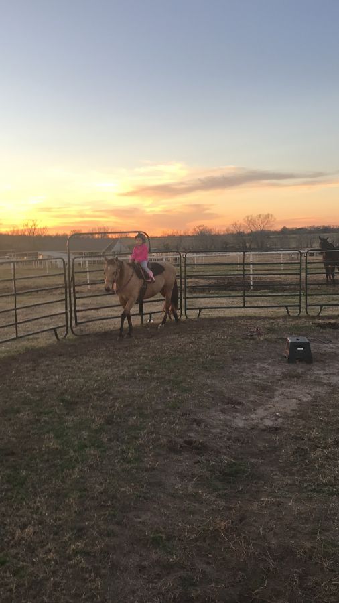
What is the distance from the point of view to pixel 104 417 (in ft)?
13.1

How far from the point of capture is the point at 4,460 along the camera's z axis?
3207 millimetres

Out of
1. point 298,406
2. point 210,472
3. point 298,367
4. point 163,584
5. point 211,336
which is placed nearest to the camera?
point 163,584

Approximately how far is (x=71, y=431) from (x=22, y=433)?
0.45m

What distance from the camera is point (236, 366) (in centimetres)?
581

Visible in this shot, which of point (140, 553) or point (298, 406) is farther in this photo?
point (298, 406)

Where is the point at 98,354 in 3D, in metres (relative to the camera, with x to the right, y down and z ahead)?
(-1.16, 0.87, 6.45)

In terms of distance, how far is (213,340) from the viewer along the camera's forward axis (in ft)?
24.0

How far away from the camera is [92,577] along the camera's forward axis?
2053mm

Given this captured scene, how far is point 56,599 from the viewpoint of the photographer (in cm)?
193

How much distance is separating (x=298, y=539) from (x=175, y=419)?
1.81m

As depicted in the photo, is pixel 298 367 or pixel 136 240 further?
pixel 136 240

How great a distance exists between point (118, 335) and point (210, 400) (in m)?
3.62

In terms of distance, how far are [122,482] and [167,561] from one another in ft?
2.67

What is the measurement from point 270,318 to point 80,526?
771 cm

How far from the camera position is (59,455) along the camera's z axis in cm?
327

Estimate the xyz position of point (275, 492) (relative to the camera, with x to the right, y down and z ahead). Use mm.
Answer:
(736, 1334, 2770)

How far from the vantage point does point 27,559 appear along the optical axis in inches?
85.7

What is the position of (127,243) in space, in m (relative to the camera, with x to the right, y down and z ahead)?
(-7.20, -9.96, 68.25)

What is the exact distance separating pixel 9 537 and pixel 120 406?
201cm

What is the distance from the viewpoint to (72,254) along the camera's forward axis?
156 ft

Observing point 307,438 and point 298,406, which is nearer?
point 307,438

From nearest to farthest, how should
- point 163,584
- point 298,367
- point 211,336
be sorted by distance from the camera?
point 163,584, point 298,367, point 211,336
